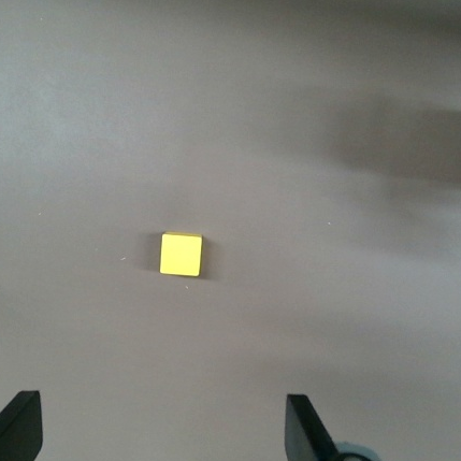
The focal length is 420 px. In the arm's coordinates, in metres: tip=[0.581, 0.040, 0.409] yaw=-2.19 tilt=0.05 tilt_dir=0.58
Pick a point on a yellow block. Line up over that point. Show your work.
Yellow block: at (181, 255)
Where the gripper would land: (196, 272)
Gap right in the image ~ -0.019 m
Gap up in the image ~ 0.022 m
Image right, in the arm's axes = (cos(yaw), sin(yaw)) = (cos(-2.19), sin(-2.19)) = (-0.580, -0.814)
Image up, in the arm's axes = (-sin(yaw), cos(yaw)) = (0.814, -0.580)
Move = gap right * image right + gap up * image up = -0.019 * (-0.580, -0.814) + 0.022 * (0.814, -0.580) = (0.029, 0.003) m
Goal = tip + move = (0.581, 0.040) + (0.029, 0.003) = (0.610, 0.043) m
Distance to move = sqrt(0.029**2 + 0.003**2) = 0.029 m
Lined up already (within 0.02 m)? 0.029 >= 0.02, so no
